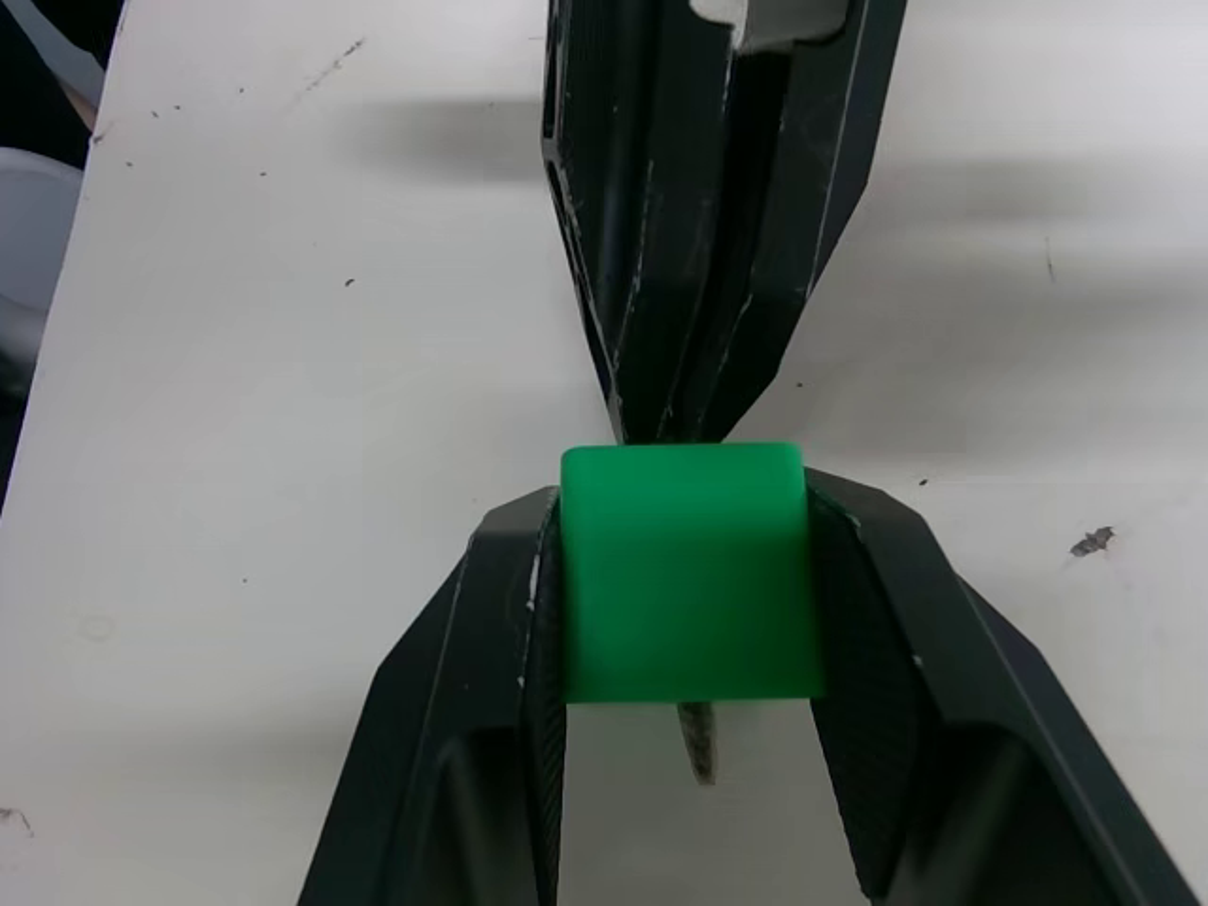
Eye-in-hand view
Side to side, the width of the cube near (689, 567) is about 1 inch.
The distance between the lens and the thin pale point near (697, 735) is 3 inches.
